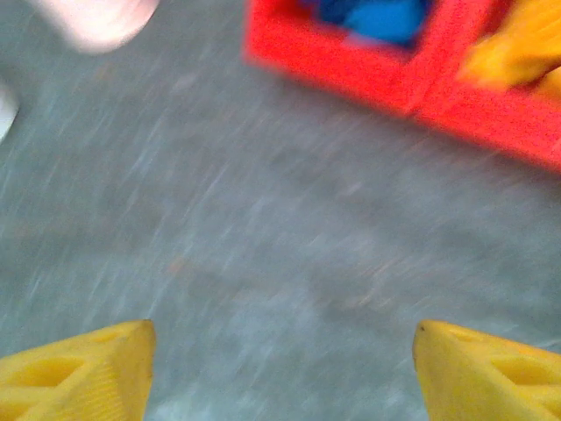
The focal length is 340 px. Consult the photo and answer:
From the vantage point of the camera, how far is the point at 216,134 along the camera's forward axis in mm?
248

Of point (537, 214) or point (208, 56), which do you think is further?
point (208, 56)

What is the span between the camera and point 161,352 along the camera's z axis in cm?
20.5

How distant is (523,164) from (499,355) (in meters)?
0.183

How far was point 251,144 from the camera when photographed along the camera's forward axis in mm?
242

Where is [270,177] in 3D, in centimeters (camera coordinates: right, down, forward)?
(-0.9, -2.0, 23.2)

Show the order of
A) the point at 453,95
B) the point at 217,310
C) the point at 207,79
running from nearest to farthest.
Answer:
the point at 453,95
the point at 217,310
the point at 207,79

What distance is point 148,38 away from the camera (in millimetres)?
288

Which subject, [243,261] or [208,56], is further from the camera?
[208,56]

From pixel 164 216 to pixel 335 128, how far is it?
0.432 ft

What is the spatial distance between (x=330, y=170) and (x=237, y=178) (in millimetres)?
64

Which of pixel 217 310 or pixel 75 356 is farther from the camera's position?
pixel 217 310

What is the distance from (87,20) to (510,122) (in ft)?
1.019

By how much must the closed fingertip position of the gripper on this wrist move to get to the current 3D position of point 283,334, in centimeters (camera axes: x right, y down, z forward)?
(-0.1, 3.9, 10.5)

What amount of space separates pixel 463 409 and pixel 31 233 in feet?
0.922

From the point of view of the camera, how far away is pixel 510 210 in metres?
0.202

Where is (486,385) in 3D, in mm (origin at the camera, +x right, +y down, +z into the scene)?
(37, 32, 62)

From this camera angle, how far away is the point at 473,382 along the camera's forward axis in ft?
0.215

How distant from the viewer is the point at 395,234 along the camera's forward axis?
0.681 ft

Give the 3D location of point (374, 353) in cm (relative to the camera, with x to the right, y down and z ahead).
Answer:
(5.0, 8.1, 18.9)

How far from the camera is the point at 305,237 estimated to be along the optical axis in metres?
0.215

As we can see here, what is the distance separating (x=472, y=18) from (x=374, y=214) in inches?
4.46

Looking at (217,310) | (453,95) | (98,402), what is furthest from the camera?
(217,310)

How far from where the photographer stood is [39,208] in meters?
0.251

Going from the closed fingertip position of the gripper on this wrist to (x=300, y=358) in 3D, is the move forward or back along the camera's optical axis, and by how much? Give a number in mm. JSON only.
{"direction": "forward", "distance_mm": 100}

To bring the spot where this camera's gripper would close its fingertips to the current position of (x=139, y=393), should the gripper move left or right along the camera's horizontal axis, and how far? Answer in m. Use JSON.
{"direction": "left", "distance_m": 0.036}

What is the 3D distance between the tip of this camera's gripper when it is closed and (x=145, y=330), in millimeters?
37
